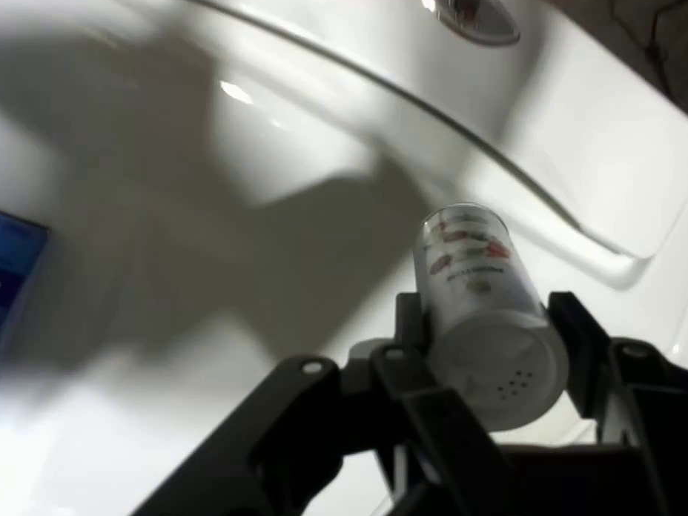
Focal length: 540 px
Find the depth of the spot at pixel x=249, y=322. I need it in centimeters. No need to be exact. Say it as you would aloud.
forty centimetres
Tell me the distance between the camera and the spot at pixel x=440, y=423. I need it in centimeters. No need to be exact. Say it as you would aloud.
nine centimetres
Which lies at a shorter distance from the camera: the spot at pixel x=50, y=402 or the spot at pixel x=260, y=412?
the spot at pixel x=260, y=412
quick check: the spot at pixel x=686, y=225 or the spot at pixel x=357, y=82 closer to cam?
the spot at pixel x=357, y=82
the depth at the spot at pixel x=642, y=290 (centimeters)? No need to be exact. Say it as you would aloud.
fifty-one centimetres
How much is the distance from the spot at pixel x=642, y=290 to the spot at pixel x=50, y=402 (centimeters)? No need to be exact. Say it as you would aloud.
fifty-one centimetres
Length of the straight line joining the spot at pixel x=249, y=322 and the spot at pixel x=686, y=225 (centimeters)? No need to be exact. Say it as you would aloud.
forty-three centimetres
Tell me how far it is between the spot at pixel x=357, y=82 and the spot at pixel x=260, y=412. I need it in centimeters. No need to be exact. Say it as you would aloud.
thirty-one centimetres
